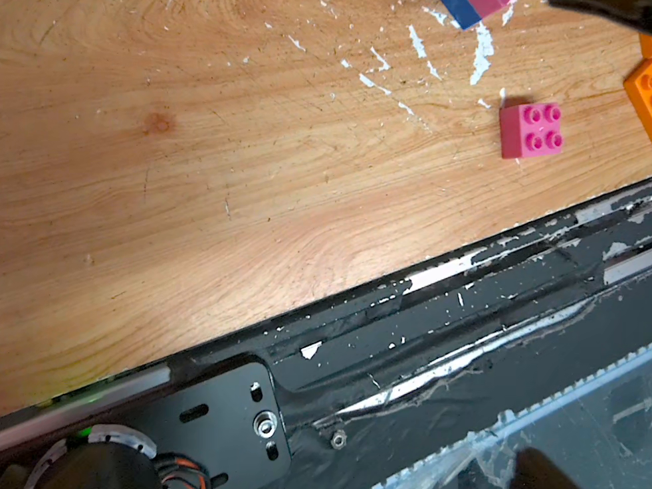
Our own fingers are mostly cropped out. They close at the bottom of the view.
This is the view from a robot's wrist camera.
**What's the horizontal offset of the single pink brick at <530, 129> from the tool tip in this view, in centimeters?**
right 14.1cm

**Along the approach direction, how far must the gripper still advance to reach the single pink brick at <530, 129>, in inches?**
8.5in

